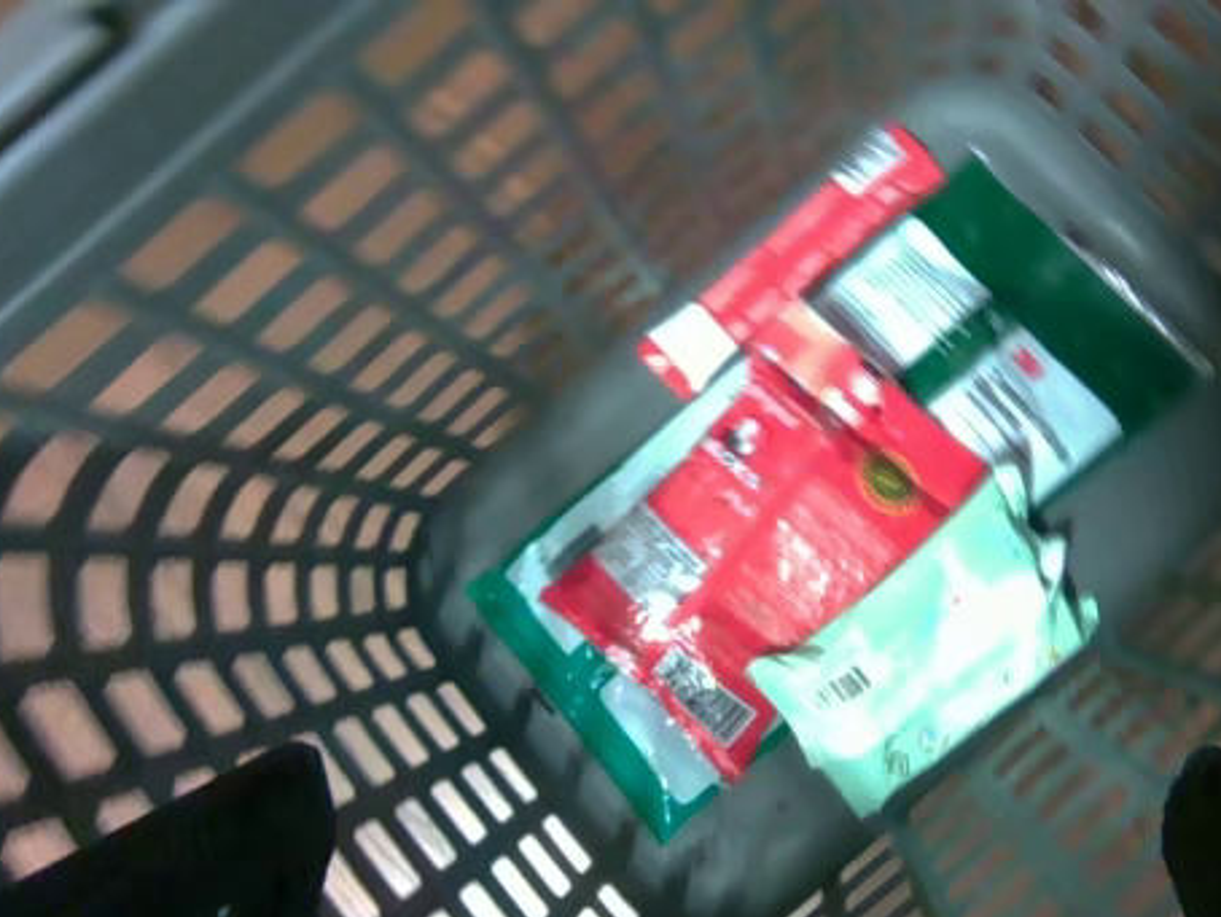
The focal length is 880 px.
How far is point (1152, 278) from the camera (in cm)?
37.5
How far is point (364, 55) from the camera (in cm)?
19.6
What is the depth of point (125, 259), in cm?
19.4
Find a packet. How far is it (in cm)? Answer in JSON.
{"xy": [969, 622], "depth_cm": 34.1}
